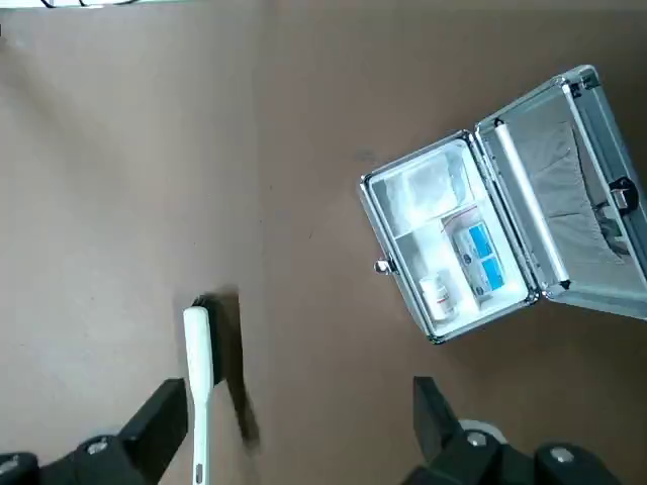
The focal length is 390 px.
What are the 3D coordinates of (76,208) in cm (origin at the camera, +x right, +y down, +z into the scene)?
(-41.2, -5.9, 64.4)

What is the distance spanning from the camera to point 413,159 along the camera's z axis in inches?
20.21

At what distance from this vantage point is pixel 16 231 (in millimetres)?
648

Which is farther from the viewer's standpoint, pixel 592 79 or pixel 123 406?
pixel 123 406

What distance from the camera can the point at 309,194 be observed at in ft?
2.077

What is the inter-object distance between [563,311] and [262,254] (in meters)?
0.501

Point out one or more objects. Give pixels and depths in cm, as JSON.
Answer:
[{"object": "brush", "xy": [200, 380], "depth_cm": 59.6}, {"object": "small bottle", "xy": [438, 300], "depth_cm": 53.0}]

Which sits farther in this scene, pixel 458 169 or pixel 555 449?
pixel 458 169

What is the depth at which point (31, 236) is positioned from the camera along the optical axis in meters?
0.648

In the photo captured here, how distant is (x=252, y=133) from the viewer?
0.629m

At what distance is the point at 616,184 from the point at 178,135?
587mm

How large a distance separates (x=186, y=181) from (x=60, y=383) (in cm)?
41.0

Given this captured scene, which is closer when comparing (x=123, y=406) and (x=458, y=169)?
(x=458, y=169)

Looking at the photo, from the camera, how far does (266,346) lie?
0.650 m

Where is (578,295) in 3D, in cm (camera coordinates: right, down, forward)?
(31.2, 6.3, 47.8)

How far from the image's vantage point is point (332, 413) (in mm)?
655

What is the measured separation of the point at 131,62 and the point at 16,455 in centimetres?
67.5

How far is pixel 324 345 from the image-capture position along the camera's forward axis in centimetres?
64.8
